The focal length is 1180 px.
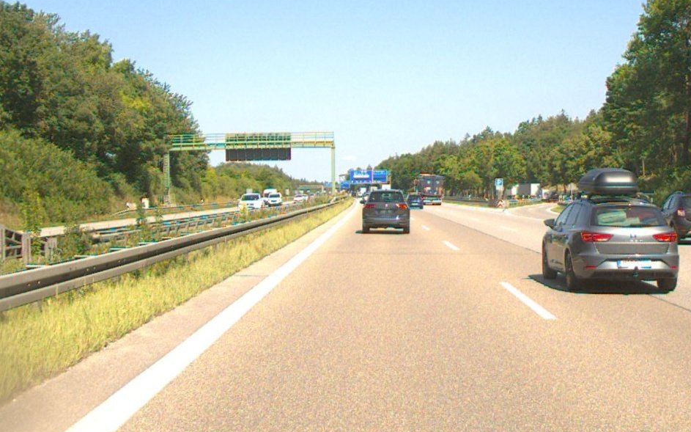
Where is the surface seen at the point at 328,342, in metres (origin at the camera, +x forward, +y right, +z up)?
(11.82, -0.16, -1.20)

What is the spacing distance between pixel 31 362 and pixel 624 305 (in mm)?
8922

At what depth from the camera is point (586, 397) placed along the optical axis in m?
8.76

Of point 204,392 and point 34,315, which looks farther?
point 34,315

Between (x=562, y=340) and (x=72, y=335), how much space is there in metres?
4.83

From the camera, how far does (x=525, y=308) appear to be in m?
15.4

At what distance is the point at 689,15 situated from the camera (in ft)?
247

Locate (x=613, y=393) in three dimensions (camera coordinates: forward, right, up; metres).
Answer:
(8.97, 2.05, -1.29)

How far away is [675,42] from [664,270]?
63.1 metres

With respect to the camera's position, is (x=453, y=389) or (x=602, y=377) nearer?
(x=453, y=389)

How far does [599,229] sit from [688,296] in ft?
5.22

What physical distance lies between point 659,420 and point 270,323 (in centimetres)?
642

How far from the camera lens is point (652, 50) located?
76.2 meters

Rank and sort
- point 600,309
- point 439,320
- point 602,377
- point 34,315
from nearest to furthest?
point 602,377, point 34,315, point 439,320, point 600,309

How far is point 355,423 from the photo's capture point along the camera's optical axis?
308 inches

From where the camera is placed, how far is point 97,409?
27.0 feet

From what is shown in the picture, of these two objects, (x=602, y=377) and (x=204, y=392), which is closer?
(x=204, y=392)

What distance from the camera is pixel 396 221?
4269cm

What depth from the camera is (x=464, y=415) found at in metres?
8.04

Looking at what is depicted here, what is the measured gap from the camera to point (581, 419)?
787cm

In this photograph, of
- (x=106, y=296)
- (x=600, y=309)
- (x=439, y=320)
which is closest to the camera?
(x=106, y=296)

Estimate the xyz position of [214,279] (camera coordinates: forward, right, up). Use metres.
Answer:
(19.27, -2.11, -0.97)

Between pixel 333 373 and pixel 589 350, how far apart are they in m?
2.84
